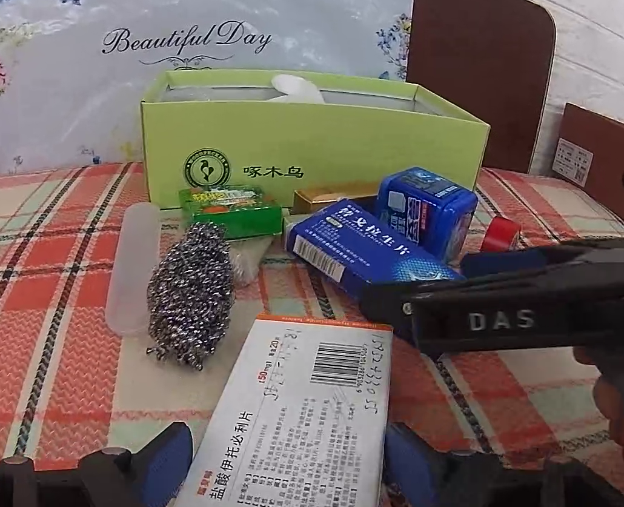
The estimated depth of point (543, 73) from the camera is 505mm.
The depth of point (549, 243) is 380mm.
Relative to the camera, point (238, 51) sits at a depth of 430mm.
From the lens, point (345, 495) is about 109mm away.
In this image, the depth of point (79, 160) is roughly 445mm.
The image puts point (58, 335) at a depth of 208mm.
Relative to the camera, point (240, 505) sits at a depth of 105mm.
